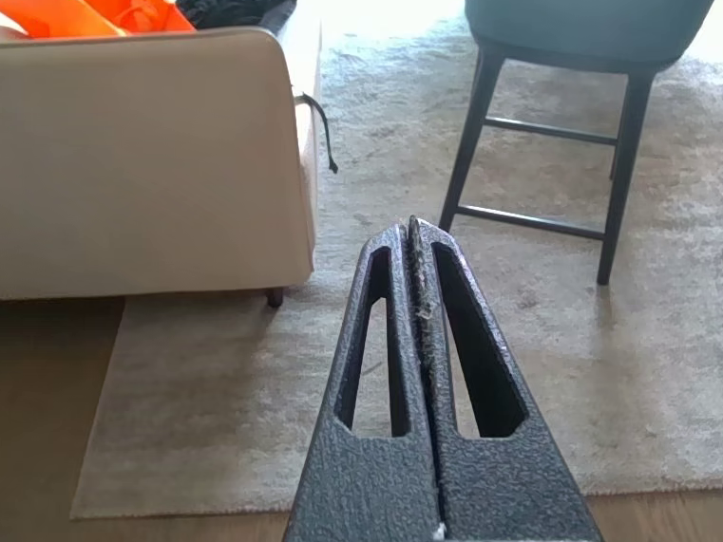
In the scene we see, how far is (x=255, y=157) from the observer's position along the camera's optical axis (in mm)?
950

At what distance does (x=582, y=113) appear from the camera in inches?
69.56

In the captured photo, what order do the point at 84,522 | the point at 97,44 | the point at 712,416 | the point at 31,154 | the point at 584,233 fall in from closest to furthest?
the point at 97,44 → the point at 31,154 → the point at 84,522 → the point at 712,416 → the point at 584,233

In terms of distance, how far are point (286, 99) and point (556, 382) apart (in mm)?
754

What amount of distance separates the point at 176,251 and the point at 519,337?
0.709 m

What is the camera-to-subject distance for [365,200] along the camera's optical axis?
155.3 cm

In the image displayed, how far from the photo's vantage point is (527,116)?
5.773 feet

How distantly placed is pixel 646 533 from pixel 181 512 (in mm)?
797

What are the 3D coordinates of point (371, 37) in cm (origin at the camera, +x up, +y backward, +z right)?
(78.6, -205.6, 3.2)

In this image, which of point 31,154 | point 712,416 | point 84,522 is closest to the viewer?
point 31,154

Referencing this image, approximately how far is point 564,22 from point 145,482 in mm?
1064

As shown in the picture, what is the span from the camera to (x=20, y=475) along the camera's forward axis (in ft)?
3.673

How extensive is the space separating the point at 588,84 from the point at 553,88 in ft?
0.357

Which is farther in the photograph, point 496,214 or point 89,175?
point 496,214

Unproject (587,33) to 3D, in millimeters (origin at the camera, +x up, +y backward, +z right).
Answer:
(377, -969, 358)

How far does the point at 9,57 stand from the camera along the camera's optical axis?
81.0 cm

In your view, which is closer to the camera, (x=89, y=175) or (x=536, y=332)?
(x=89, y=175)

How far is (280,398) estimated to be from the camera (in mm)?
1199

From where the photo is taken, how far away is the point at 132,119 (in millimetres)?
888

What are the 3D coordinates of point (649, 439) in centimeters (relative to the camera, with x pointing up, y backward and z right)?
(-31.4, -112.7, 53.1)

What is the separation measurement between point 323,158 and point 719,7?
1559mm

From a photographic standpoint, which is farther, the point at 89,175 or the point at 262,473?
the point at 262,473

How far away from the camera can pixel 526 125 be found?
5.002 feet
